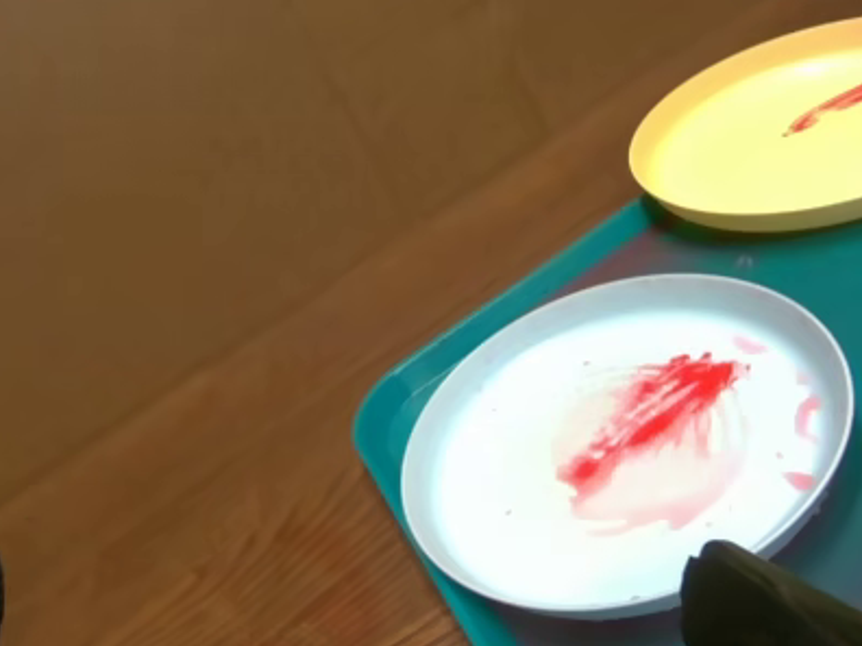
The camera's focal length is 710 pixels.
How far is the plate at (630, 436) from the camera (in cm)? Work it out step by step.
Actual size ≈ 18.2 cm
Edge pixels: (428, 554), (829, 335)
Apparent size = sqrt((829 - 428)^2 + (554 - 335)^2) = 457 px
Depth = focal length * actual size / apparent size = 710 * 18.2 / 457 = 28.3 cm
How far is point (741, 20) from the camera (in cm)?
61.3
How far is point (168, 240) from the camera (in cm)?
59.8
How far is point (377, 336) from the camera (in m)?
0.513
